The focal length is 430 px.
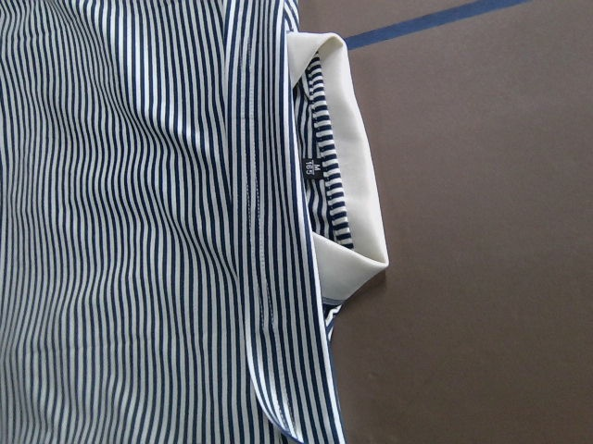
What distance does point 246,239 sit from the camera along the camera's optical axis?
0.269 meters

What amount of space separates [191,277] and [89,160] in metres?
0.121

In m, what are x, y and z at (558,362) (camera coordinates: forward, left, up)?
(0.228, -0.139, -0.076)

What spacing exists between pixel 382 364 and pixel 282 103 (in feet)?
0.561

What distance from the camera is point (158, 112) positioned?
30.6 cm

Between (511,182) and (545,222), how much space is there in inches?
1.13

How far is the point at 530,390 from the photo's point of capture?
228 mm

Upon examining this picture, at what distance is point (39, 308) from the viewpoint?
0.303 meters

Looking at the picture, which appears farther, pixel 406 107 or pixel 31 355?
pixel 31 355

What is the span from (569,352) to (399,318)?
89 millimetres

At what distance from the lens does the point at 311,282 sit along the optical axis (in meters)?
0.249

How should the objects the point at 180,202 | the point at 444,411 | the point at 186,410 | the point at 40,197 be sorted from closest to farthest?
the point at 444,411 < the point at 186,410 < the point at 180,202 < the point at 40,197

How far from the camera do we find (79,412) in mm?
283

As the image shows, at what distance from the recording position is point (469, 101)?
265 mm

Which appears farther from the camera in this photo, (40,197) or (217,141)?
(40,197)

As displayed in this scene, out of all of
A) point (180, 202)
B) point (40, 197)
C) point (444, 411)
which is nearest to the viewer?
point (444, 411)

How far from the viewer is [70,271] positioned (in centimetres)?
30.3

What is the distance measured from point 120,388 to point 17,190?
174 mm

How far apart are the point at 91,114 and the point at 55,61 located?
0.209 feet

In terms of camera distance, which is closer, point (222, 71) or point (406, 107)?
point (406, 107)

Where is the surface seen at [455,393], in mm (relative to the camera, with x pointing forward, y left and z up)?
(236, -87, -96)

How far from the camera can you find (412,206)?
0.261 m

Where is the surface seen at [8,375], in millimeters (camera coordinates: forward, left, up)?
(300, 203, -109)
